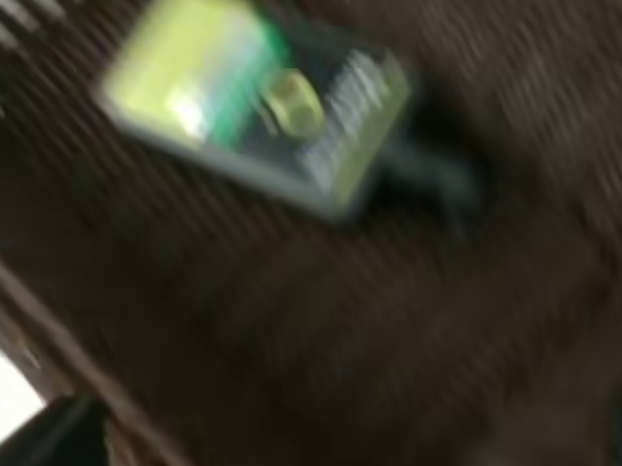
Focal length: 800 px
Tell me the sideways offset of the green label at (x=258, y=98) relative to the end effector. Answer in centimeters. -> 3.0 centimeters left
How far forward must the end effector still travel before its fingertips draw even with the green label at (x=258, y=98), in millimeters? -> 196 millimeters
